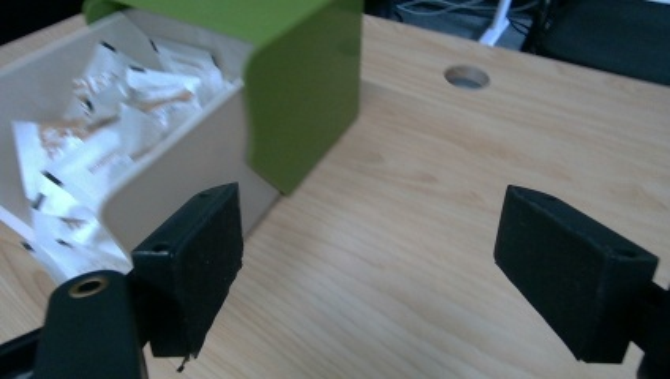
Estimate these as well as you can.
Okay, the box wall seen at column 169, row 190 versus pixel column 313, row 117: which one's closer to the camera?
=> box wall seen at column 169, row 190
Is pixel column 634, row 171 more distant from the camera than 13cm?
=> yes
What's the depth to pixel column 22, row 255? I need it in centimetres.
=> 25
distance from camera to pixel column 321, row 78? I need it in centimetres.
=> 25
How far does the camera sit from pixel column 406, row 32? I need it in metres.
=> 0.45
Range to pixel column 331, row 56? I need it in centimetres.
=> 25
